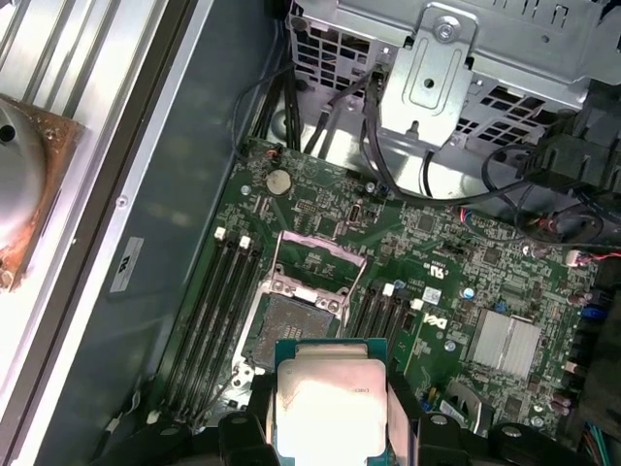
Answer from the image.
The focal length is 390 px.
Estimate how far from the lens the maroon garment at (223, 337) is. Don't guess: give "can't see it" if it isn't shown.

can't see it

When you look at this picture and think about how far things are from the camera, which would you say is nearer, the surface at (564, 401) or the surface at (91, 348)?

The surface at (91, 348).

